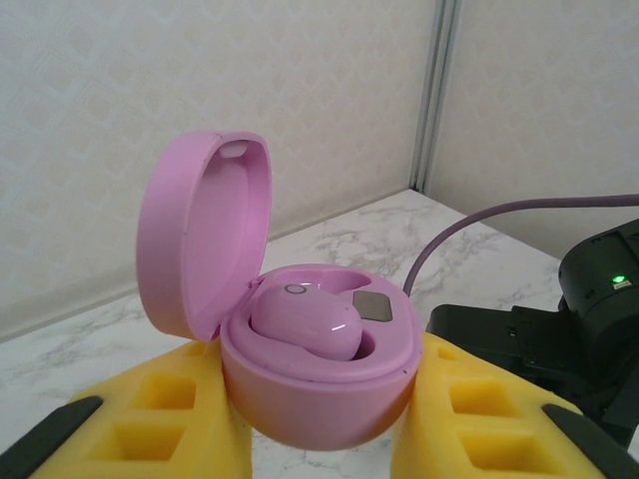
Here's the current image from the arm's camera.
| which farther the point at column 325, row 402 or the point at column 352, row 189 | point at column 352, row 189 |
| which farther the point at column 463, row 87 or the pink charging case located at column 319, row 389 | point at column 463, row 87 |
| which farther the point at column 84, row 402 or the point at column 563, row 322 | point at column 563, row 322 |
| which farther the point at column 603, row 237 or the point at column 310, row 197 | point at column 310, row 197 |
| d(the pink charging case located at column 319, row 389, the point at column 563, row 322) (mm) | 229 |
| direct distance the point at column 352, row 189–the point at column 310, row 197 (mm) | 115 |
